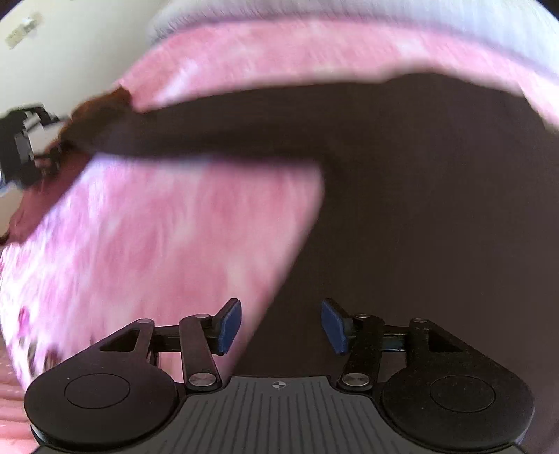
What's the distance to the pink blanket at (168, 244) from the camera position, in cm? That's 22.6 cm.
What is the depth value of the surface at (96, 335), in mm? Roughly 196 mm.
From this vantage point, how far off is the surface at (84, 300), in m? I'd estimate 0.218 m.
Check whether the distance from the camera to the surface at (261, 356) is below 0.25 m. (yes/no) Yes
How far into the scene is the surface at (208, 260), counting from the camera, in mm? That's 211 mm.
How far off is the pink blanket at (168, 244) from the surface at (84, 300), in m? I'd say 0.118 m.
